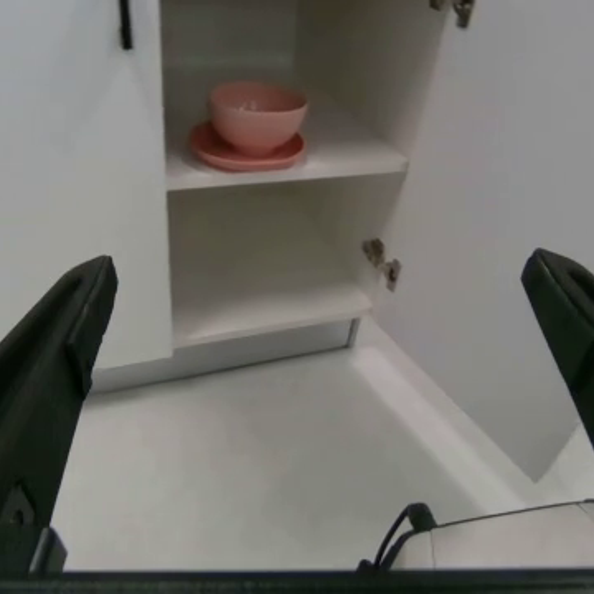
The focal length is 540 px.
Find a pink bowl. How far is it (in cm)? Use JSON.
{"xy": [248, 121], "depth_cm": 73.5}
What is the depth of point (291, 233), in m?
1.148
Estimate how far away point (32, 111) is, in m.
0.601
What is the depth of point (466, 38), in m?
0.688
